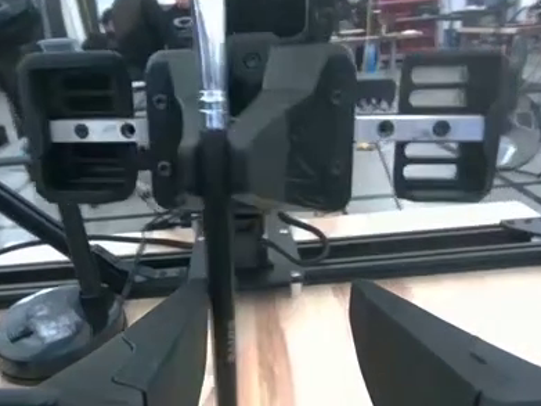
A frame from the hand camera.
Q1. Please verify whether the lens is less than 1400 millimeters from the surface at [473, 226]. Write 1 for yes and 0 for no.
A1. 1

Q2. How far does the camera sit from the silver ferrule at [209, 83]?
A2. ~111 millimeters

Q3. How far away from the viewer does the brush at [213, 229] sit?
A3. ~114 millimeters

